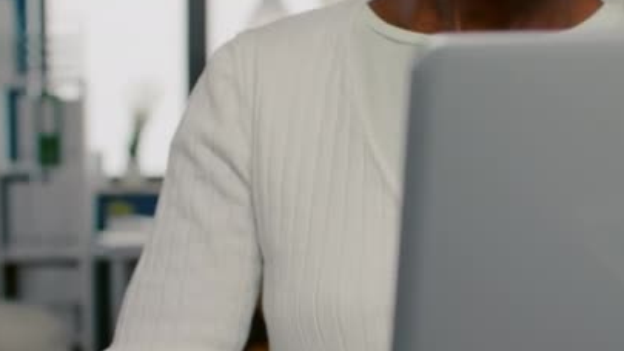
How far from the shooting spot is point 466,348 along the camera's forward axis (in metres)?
0.31

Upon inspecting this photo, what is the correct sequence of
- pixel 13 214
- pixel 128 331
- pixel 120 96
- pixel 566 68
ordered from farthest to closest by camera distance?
pixel 120 96
pixel 13 214
pixel 128 331
pixel 566 68

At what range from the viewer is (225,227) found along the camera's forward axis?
2.33 ft

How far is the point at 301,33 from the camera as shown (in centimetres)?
78

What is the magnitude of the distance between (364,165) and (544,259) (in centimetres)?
40

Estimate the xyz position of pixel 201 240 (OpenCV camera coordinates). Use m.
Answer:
(-0.07, 0.04, 0.70)

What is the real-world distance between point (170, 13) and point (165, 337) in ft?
16.3

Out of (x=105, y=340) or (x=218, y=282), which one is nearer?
(x=218, y=282)

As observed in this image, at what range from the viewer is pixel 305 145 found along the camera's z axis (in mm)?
725

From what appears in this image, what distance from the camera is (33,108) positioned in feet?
15.2

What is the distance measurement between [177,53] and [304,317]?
16.2 ft

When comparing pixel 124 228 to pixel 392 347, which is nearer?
pixel 392 347

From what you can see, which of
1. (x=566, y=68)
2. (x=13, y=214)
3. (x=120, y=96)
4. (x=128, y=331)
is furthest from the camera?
(x=120, y=96)

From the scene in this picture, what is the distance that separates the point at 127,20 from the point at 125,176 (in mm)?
819

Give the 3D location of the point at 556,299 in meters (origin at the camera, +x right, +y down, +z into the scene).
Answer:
(0.07, 0.03, 0.30)

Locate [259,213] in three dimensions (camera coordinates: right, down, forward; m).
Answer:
(-0.03, 0.02, 0.72)

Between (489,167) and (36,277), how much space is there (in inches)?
179

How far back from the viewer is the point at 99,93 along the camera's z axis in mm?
5502

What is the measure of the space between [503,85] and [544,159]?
23mm

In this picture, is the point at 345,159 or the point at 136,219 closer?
the point at 345,159

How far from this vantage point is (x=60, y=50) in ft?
15.7

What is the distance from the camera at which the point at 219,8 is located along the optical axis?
18.2ft

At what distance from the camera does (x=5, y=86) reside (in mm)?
4555
